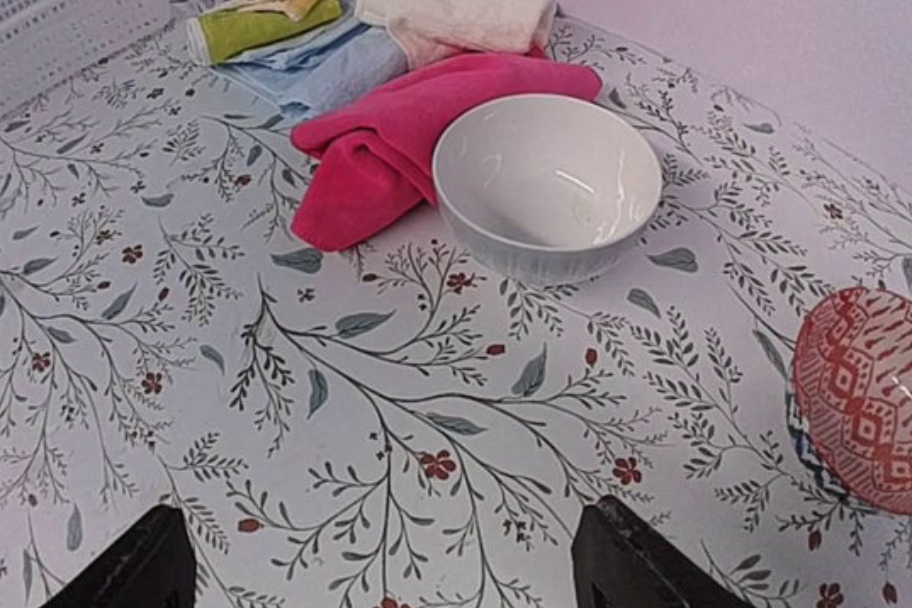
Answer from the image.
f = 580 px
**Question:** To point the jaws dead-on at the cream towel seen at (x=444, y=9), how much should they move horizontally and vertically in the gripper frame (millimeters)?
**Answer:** 51 mm to the right, 69 mm up

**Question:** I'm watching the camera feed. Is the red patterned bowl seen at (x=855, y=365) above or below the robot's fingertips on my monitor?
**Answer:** above

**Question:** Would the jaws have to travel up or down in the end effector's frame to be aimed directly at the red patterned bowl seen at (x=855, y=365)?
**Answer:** down

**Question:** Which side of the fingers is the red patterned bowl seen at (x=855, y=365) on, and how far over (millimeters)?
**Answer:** 252 mm to the right

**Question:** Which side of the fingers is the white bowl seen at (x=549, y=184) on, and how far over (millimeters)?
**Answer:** 99 mm to the right

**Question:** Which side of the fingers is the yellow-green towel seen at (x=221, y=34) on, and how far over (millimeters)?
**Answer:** 126 mm to the left

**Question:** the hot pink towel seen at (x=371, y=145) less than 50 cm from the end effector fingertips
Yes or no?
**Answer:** yes

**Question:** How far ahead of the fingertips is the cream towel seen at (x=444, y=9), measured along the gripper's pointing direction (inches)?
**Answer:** 14.8 in

